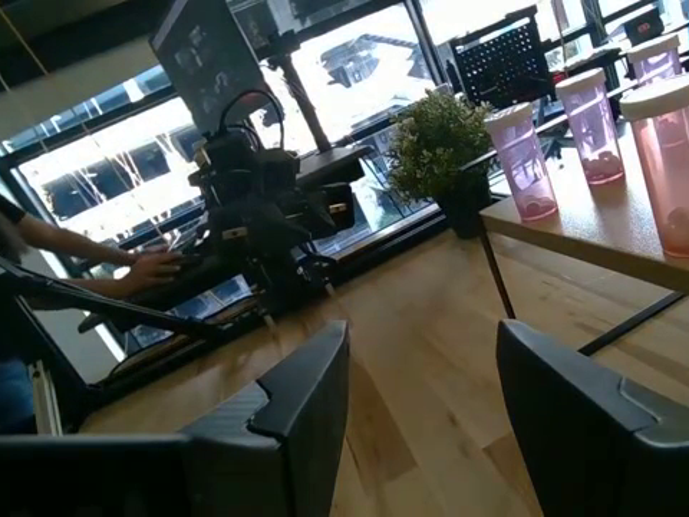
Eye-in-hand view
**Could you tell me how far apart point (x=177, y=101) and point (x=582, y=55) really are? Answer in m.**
2.758 m

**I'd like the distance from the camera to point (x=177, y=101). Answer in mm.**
3524 mm

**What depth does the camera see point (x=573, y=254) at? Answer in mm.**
225 mm

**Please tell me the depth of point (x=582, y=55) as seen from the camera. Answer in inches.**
101.0 in

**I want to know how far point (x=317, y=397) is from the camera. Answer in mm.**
71 mm

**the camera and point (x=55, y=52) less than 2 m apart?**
No

